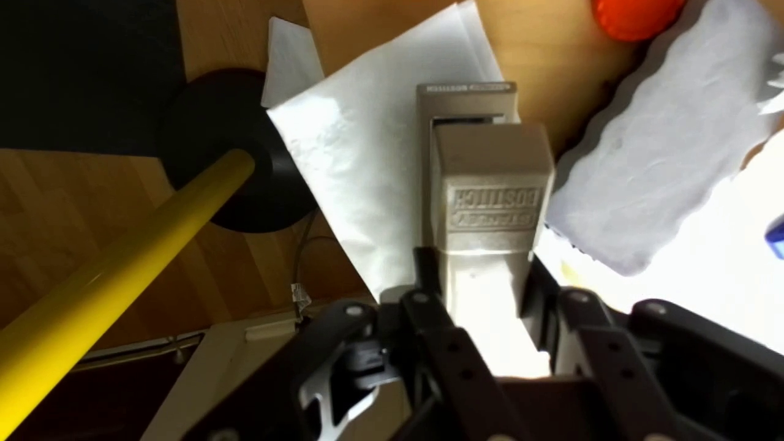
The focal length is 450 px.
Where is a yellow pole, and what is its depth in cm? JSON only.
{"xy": [47, 339], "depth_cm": 38.6}
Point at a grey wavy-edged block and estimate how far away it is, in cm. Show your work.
Location: (674, 133)
Endpoints: (619, 85), (726, 177)
Size in pixels = √((726 − 619)² + (177 − 85)²) = 141 px
Real size ≈ 5.6 cm
Depth = focal length × real size / size in pixels = 450 × 5.6 / 141 = 17.9 cm
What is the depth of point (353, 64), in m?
0.169
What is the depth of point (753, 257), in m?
0.213
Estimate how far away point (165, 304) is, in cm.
112.9
